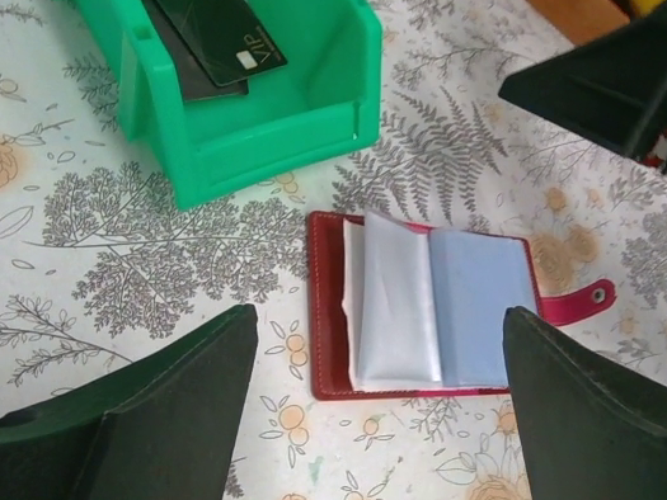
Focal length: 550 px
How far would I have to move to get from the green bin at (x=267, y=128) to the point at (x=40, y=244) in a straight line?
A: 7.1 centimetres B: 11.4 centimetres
B
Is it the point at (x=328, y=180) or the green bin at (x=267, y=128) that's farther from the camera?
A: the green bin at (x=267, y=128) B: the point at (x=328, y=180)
B
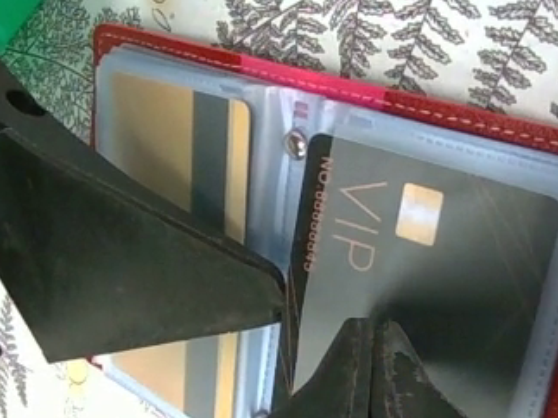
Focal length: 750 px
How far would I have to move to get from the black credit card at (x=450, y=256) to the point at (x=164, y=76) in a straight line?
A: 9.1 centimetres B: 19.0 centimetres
A
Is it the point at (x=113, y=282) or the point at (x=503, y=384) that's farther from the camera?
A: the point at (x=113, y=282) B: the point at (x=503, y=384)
A
